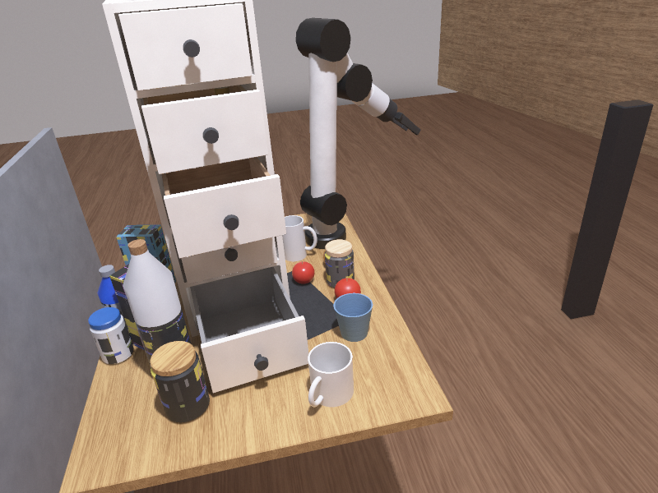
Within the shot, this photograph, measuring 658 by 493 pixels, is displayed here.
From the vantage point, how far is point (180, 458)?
0.822 metres

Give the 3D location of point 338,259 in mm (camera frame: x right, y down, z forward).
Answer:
(23, 31, 1174)

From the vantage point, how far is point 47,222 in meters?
1.203

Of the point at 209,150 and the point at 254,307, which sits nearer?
the point at 209,150

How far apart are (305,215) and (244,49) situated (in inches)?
31.39

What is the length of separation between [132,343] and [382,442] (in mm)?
960

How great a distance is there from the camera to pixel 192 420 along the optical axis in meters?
0.892

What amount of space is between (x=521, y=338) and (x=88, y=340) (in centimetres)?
164.8

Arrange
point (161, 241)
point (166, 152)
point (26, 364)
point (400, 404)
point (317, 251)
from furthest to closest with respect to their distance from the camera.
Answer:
point (317, 251)
point (161, 241)
point (26, 364)
point (400, 404)
point (166, 152)

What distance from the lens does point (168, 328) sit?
0.904 m

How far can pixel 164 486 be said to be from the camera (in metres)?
1.539

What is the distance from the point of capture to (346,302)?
107.4 centimetres

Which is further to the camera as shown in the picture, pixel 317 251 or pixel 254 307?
pixel 317 251

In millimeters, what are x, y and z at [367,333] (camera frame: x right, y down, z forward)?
(85, 193, 1058)

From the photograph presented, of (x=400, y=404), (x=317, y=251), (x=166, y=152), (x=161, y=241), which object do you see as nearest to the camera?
(x=166, y=152)

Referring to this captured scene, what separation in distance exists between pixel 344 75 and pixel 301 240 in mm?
453

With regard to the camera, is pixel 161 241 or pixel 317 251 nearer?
pixel 161 241

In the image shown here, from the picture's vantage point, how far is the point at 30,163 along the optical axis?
1.159 m

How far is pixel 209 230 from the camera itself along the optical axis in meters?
0.843

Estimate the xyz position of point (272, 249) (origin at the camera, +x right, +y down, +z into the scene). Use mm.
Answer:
(-124, 6, 1049)

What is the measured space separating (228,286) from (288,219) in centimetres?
32.3

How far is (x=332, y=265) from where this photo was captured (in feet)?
3.893

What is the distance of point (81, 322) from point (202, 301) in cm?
46.0
